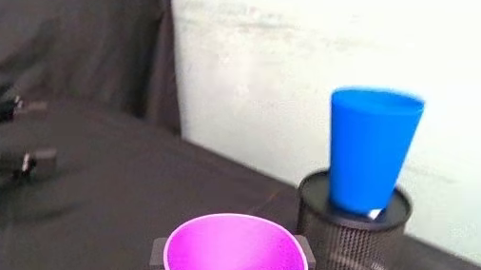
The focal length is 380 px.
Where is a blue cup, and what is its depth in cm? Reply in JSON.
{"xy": [373, 121], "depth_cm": 24.4}
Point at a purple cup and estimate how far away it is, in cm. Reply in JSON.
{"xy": [236, 267], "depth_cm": 16.5}
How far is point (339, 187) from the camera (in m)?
0.281
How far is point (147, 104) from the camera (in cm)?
103.1
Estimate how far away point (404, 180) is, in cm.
66.3
